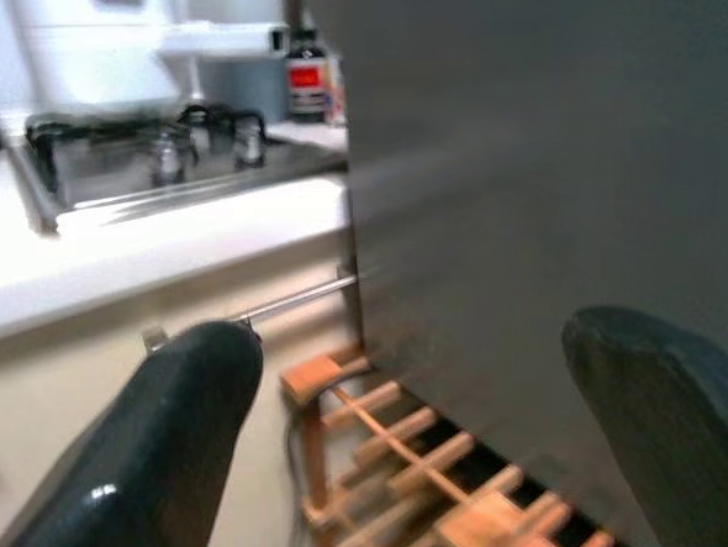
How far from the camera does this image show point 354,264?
0.475 m

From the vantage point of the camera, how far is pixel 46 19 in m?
0.564

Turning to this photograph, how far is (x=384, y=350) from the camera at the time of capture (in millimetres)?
454

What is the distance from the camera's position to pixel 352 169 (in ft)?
1.316

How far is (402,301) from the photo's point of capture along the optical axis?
16.01 inches

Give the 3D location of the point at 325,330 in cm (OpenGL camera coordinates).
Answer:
(-3.7, -5.4, -47.8)

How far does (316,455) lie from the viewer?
0.505 meters

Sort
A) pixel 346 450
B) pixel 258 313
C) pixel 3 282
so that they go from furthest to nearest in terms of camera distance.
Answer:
pixel 346 450, pixel 258 313, pixel 3 282

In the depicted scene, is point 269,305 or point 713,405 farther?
point 269,305

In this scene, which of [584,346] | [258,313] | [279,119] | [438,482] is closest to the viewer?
[584,346]

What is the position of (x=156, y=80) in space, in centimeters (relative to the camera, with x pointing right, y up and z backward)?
(-25.7, 23.8, -62.6)

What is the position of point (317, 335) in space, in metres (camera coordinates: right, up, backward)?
(-0.044, -0.058, -0.474)

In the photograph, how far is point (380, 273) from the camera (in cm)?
42.0

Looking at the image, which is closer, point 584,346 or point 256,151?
point 584,346

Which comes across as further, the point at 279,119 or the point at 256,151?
the point at 279,119

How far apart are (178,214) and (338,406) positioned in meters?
0.227

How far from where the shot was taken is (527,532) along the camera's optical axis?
301mm

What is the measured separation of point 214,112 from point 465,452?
519mm

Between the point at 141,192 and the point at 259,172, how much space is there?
9.8 centimetres

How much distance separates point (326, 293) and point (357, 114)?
0.163 m

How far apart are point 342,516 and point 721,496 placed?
1.792 ft

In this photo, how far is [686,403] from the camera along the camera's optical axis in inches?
2.60

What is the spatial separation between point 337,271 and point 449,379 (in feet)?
0.477
